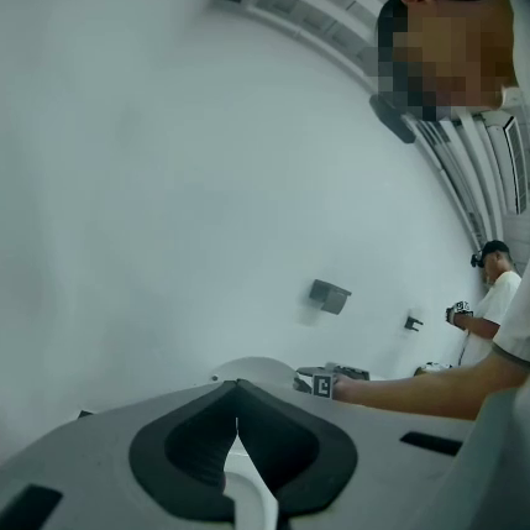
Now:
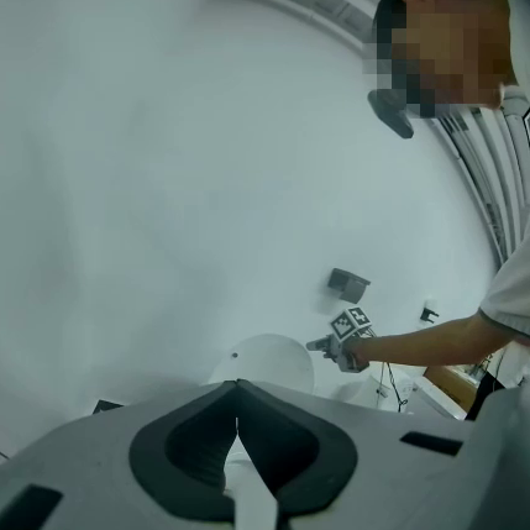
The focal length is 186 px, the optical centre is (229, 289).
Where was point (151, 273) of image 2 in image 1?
[131, 284]
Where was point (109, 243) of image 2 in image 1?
[90, 254]
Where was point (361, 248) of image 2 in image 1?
[342, 260]
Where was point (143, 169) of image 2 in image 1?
[126, 181]
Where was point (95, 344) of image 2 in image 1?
[75, 355]
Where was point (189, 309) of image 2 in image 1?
[170, 321]
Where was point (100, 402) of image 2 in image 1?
[82, 412]
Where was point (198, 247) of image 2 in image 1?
[178, 259]
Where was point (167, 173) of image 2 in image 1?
[149, 185]
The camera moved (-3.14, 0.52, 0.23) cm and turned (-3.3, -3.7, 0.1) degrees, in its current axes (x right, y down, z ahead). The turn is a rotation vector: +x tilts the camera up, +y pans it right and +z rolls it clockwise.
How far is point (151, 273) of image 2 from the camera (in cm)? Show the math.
Same point in image 1: (131, 284)
Lens distortion: too large to triangulate
Estimated depth ~ 71.8 cm
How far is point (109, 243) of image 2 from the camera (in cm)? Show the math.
Same point in image 1: (90, 254)
Lens distortion: too large to triangulate
Estimated depth ~ 65.6 cm
